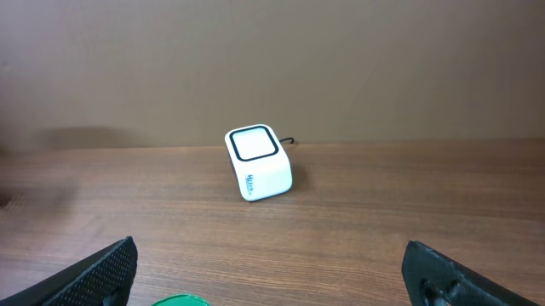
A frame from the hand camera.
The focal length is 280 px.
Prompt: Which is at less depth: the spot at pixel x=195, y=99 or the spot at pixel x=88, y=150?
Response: spot at pixel x=195, y=99

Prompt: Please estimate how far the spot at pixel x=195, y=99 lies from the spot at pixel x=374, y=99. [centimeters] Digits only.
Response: 39.5

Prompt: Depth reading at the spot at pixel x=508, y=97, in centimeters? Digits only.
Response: 50.6

